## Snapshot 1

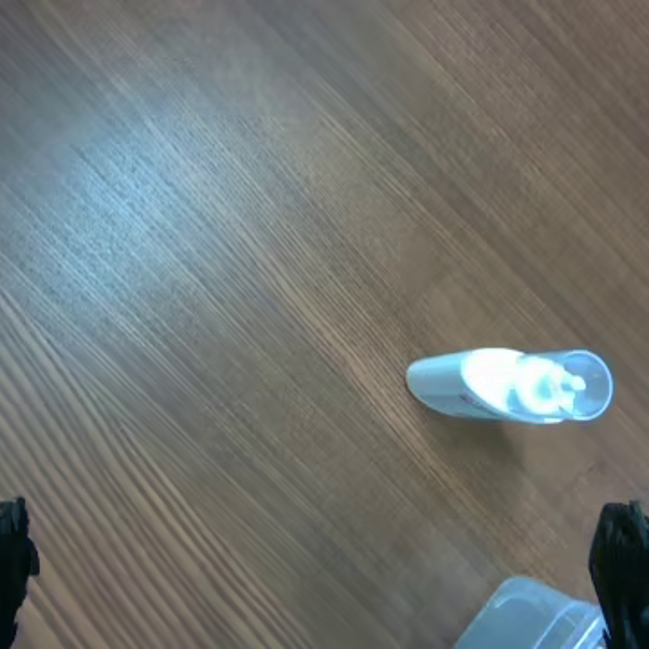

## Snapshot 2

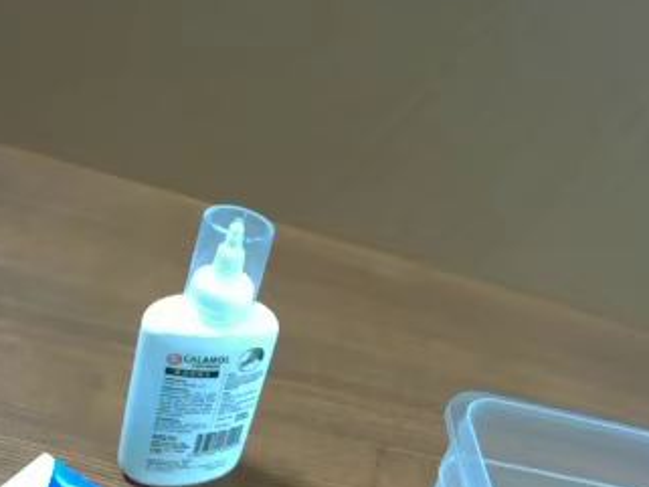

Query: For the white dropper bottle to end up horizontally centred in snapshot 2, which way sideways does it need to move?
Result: right
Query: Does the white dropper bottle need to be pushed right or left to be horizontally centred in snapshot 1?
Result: left
